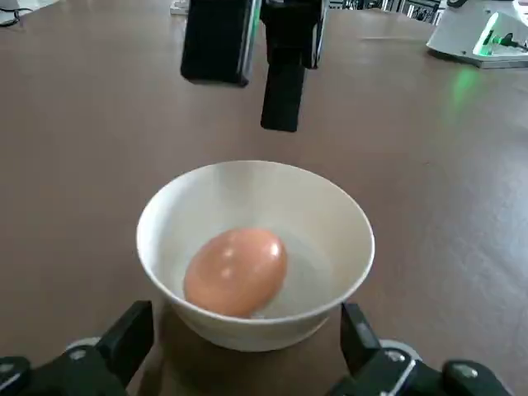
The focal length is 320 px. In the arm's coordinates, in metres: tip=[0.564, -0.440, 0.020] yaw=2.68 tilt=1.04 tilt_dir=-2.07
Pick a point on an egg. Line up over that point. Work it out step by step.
Egg: pixel (237, 271)
Spot straight below the gripper: (248, 307)
Offset right in the picture ≈ -0.006 m
Offset up in the picture ≈ 0.015 m
Picture right, in the arm's axes = (cos(yaw), sin(yaw)) = (cos(2.68), sin(2.68)) = (-0.895, 0.445)
Picture up, in the arm's axes = (-sin(yaw), cos(yaw)) = (-0.445, -0.895)
Move = offset right · picture right + offset up · picture up = -0.006 · (-0.895, 0.445) + 0.015 · (-0.445, -0.895) = (-0.001, -0.016) m
Target = tip + move = (0.564, -0.440) + (-0.001, -0.016) = (0.563, -0.456) m
Length of the move = √((-0.001)² + (-0.016)²) = 0.016 m
Lined up before the move (within 0.02 m)? 0.016 < 0.02, so yes
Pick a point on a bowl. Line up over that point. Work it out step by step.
Bowl: pixel (318, 239)
Spot straight below the gripper: (248, 307)
Offset right in the picture ≈ 0.041 m
Offset up in the picture ≈ 0.054 m
Picture right, in the arm's axes = (cos(yaw), sin(yaw)) = (cos(2.68), sin(2.68)) = (-0.895, 0.445)
Picture up, in the arm's axes = (-sin(yaw), cos(yaw)) = (-0.445, -0.895)
Move = offset right · picture right + offset up · picture up = 0.041 · (-0.895, 0.445) + 0.054 · (-0.445, -0.895) = (-0.061, -0.030) m
Target = tip + move = (0.564, -0.440) + (-0.061, -0.030) = (0.503, -0.470) m
Length of the move = √((-0.061)² + (-0.030)²) = 0.068 m
Lined up before the move (within 0.02 m)? 0.068 ≥ 0.02, so no
